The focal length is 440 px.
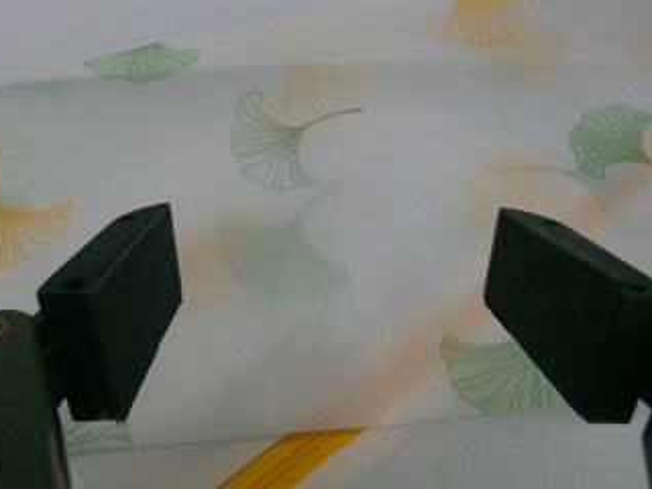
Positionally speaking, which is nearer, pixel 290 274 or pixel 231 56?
pixel 290 274

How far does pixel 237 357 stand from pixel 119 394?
72 millimetres

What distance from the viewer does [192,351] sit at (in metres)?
0.148

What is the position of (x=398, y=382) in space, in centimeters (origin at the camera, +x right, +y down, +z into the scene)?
(2.3, 4.4, 14.4)

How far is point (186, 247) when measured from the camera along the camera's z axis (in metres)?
0.174

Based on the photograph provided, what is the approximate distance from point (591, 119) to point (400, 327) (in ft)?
0.494

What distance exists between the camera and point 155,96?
229 millimetres

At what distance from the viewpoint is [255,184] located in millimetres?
194

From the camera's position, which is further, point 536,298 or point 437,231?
point 437,231

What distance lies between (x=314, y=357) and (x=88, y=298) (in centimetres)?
9.0

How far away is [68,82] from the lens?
236 mm

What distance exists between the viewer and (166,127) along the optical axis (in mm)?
216

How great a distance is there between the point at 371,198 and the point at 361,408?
0.087 m

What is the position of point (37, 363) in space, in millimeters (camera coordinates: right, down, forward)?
(-43, 18, 63)

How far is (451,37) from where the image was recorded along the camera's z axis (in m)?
0.262

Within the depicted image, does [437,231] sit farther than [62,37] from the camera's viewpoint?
No

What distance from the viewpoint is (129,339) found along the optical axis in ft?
0.267

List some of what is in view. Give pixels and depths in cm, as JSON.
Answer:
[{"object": "printed fabric", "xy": [320, 235], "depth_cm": 17.8}]
